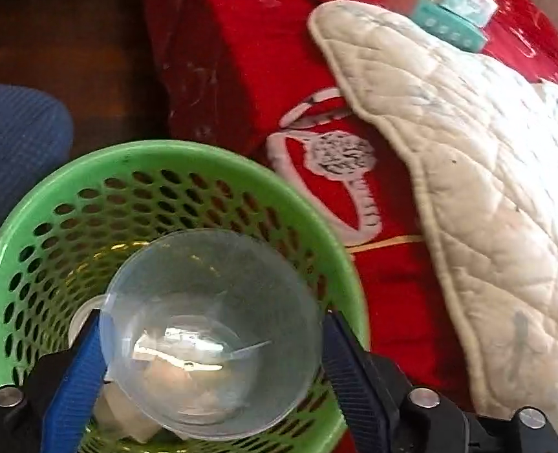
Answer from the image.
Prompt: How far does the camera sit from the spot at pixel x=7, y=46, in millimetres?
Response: 833 mm

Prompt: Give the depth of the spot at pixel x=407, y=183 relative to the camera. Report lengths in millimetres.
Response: 327 mm

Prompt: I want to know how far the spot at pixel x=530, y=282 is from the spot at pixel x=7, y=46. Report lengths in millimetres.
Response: 1220 mm

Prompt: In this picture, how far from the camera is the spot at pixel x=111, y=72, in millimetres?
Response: 922 mm

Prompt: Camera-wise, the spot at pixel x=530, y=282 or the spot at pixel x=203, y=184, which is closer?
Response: the spot at pixel x=530, y=282

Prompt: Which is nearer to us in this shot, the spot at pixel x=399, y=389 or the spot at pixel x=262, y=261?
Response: the spot at pixel x=399, y=389

